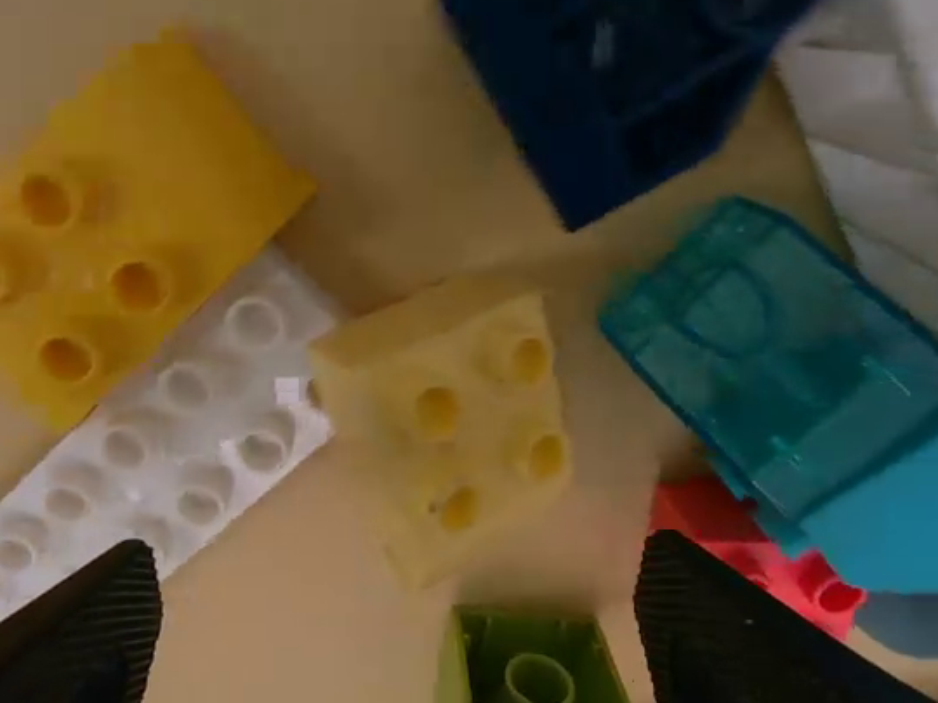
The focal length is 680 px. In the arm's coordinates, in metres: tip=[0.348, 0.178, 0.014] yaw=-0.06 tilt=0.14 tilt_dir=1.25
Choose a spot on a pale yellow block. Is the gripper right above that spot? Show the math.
Pale yellow block: pixel (438, 427)
Going straight down, the gripper lands at: (397, 524)
Offset right in the picture ≈ 0.006 m
Offset up in the picture ≈ 0.016 m
Picture right, in the arm's axes = (cos(yaw), sin(yaw)) = (cos(-0.06), sin(-0.06)) = (0.998, -0.060)
Picture up, in the arm's axes = (-sin(yaw), cos(yaw)) = (0.060, 0.998)
Move = offset right * picture right + offset up * picture up = 0.006 * (0.998, -0.060) + 0.016 * (0.060, 0.998) = (0.007, 0.016) m
Target = tip + move = (0.348, 0.178) + (0.007, 0.016) = (0.355, 0.194) m
Distance to move = sqrt(0.007^2 + 0.016^2) = 0.017 m
Lined up (within 0.02 m)? 0.017 < 0.02, so yes
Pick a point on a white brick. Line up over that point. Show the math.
White brick: pixel (158, 445)
Going straight down, the gripper lands at: (397, 524)
Offset right in the picture ≈ -0.042 m
Offset up in the picture ≈ 0.005 m
Picture right, in the arm's axes = (cos(yaw), sin(yaw)) = (cos(-0.06), sin(-0.06)) = (0.998, -0.060)
Picture up, in the arm's axes = (-sin(yaw), cos(yaw)) = (0.060, 0.998)
Move = offset right * picture right + offset up * picture up = -0.042 * (0.998, -0.060) + 0.005 * (0.060, 0.998) = (-0.042, 0.008) m
Target = tip + move = (0.348, 0.178) + (-0.042, 0.008) = (0.306, 0.186) m
Distance to move = sqrt((-0.042)^2 + 0.008^2) = 0.043 m
Lined up already (within 0.02 m)? 0.043 >= 0.02, so no
